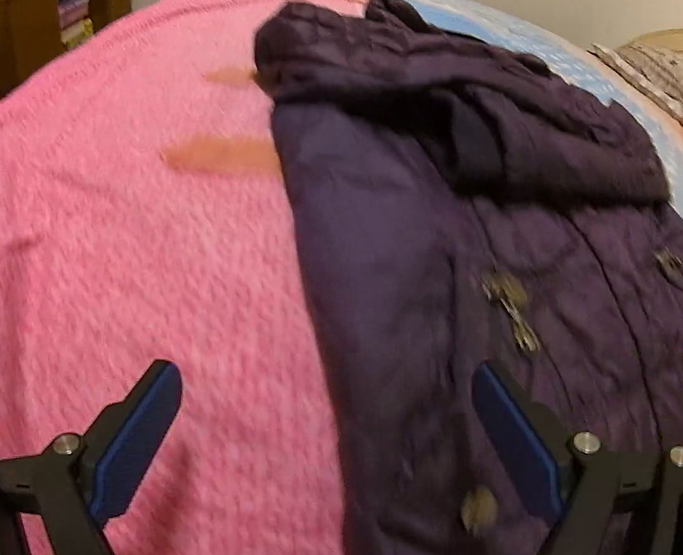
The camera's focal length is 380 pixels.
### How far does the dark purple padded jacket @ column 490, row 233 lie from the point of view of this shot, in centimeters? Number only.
20.6

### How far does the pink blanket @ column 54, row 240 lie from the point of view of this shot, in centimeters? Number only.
16.1

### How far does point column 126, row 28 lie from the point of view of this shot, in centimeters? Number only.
31.5

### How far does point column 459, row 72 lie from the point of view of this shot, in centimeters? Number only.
23.5

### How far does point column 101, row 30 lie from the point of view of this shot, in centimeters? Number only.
132.1

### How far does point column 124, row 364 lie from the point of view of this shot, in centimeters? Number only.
14.6

